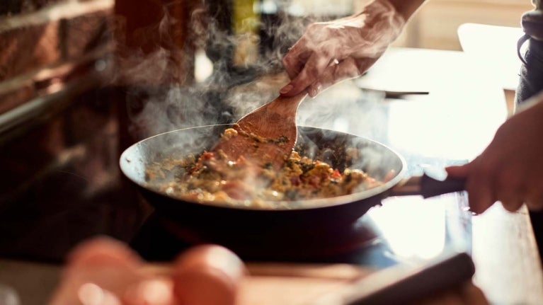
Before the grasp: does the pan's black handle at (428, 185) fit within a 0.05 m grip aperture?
yep
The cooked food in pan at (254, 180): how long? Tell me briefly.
I make the cooked food in pan at (254, 180) about 0.247 m.
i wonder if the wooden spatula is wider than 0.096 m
nope
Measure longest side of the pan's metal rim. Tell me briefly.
Probably 0.250 m.
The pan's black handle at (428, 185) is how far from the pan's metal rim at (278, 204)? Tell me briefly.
Roughly 0.151 m in a straight line.
